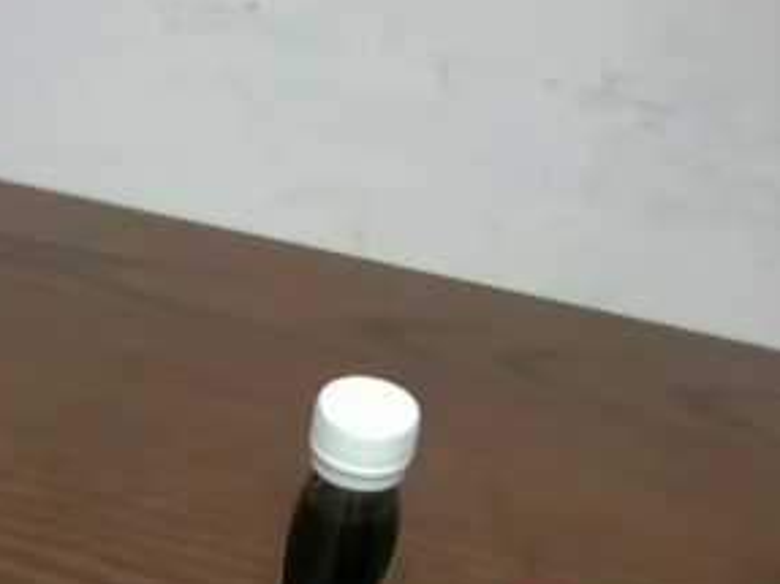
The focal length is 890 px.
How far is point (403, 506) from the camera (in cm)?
39.4
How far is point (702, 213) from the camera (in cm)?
56.5
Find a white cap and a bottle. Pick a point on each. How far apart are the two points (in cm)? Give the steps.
White cap: at (368, 411), depth: about 23.9 cm
Bottle: at (343, 539), depth: about 25.1 cm
Gap in the image plane: about 3.7 cm
Depth gap = 25.1 - 23.9 = 1.2 cm
Total distance = sqrt(gap in the image plane^2 + depth gap^2) = sqrt(3.7^2 + 1.2^2) = 3.9 cm
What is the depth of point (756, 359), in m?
0.60
